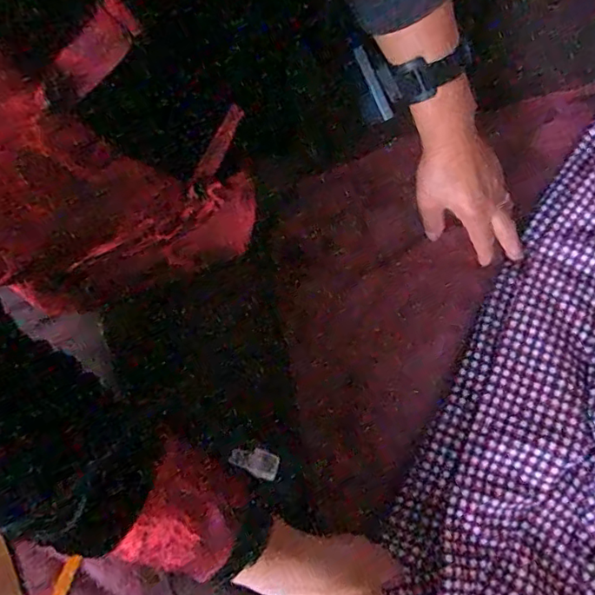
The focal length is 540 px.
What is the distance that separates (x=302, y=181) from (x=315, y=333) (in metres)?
0.15

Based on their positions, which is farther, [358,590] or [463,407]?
[463,407]

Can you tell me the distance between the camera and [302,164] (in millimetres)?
497

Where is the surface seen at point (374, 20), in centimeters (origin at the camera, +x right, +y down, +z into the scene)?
(6.5, -22.2, 42.7)

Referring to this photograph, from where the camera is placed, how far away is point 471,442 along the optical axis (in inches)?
19.57

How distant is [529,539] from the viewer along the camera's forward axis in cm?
48.1

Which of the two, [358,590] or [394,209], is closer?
[358,590]

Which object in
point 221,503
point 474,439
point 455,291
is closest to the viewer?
point 221,503

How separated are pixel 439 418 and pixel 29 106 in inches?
16.89

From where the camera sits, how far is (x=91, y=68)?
22.9 cm

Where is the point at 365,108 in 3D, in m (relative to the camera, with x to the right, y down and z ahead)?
(0.064, -0.170, 0.482)

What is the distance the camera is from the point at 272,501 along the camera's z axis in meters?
0.40

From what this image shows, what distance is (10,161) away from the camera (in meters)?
0.23

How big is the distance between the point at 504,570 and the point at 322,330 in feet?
0.91

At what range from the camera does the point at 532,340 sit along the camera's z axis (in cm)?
51.2

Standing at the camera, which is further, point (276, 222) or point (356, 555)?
point (276, 222)

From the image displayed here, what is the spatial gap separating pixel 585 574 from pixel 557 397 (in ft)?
0.52

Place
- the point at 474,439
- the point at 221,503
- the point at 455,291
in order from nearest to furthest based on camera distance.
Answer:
the point at 221,503, the point at 474,439, the point at 455,291

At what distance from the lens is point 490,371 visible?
0.52 metres

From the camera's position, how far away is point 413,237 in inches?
21.90

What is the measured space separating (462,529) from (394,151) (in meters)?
0.36

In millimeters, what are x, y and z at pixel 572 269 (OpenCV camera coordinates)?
(288, -29, 531)

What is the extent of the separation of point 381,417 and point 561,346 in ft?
0.62
